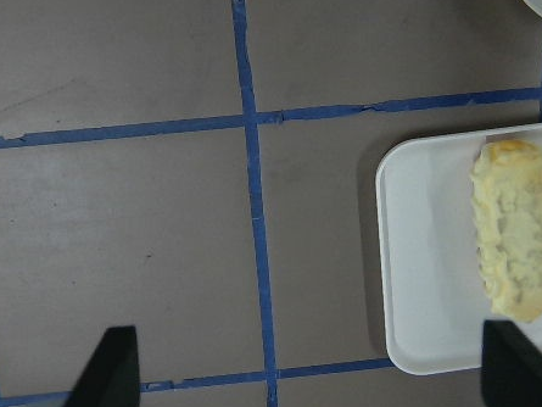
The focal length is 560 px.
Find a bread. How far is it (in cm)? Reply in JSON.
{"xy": [518, 179], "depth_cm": 42.5}
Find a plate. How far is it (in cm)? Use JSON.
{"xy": [436, 304], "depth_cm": 49.5}
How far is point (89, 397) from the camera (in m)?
0.112
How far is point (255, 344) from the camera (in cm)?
49.6
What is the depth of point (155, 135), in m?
0.440
